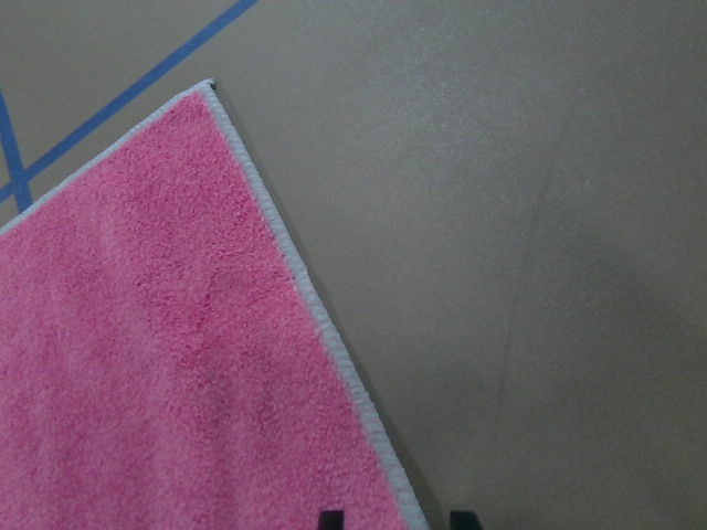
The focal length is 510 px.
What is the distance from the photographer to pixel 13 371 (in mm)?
234

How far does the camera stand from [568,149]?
0.188 meters

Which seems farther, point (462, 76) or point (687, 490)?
point (462, 76)

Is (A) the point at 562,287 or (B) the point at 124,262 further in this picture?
(B) the point at 124,262

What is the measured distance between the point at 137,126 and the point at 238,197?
8.5 centimetres

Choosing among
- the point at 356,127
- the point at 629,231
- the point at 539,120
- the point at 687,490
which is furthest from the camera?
the point at 356,127

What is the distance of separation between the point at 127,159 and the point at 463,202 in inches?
6.80

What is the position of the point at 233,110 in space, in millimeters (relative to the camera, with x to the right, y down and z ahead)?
(-59, -75, 252)

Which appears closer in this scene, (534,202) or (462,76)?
(534,202)

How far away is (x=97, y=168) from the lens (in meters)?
0.264

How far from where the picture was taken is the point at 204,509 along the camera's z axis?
180 millimetres

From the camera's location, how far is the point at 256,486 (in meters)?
0.178

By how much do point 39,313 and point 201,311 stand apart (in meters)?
0.091

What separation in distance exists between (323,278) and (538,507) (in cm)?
10.8

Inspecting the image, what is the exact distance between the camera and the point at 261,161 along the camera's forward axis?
0.235m

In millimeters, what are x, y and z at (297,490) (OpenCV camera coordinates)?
(-19, 77, 173)

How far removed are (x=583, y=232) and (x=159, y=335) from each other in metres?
0.169

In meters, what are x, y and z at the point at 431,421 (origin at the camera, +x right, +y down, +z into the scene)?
(0.026, 0.053, 0.172)

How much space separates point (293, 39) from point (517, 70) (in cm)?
11.3

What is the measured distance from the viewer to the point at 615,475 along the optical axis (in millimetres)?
150

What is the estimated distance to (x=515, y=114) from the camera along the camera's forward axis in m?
0.200

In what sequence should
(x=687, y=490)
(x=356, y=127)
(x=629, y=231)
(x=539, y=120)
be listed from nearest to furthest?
(x=687, y=490), (x=629, y=231), (x=539, y=120), (x=356, y=127)

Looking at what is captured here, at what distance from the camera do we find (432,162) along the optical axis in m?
0.205
